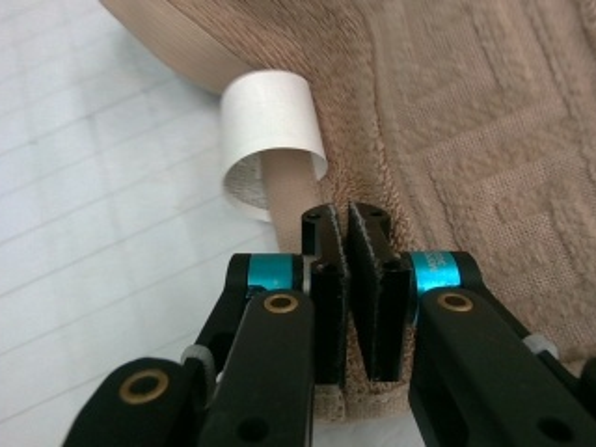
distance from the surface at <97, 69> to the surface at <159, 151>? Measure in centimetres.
Around 5cm

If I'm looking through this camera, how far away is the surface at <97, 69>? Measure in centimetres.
Around 17cm

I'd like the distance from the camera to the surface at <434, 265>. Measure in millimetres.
Around 82mm

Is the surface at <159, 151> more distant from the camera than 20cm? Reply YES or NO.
NO

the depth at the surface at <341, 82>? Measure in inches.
Around 6in

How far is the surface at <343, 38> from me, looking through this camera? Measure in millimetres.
Around 151mm

